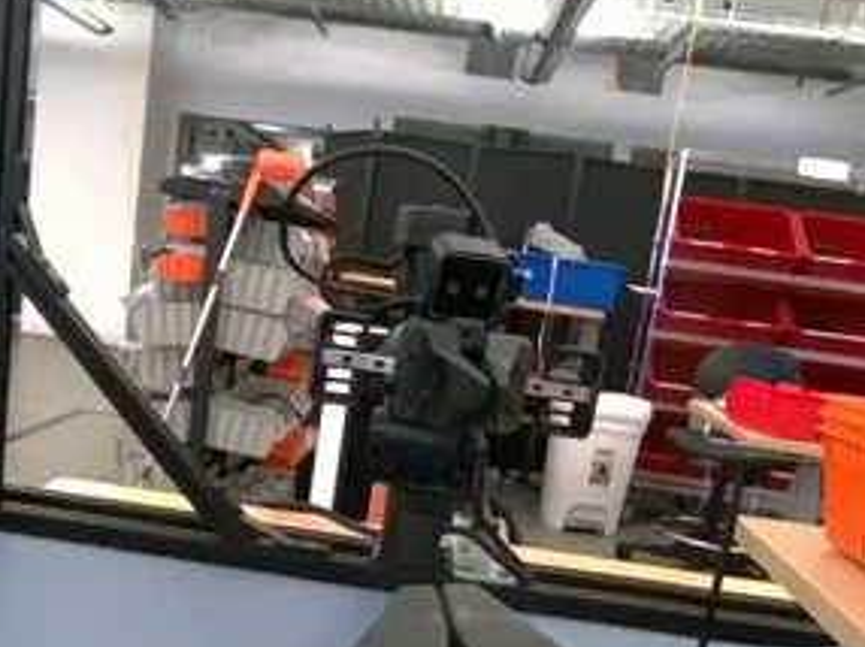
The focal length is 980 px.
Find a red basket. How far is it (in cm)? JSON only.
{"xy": [742, 237], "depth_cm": 359.4}
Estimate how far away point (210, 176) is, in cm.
244.2
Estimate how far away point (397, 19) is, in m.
4.039
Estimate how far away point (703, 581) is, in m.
0.823
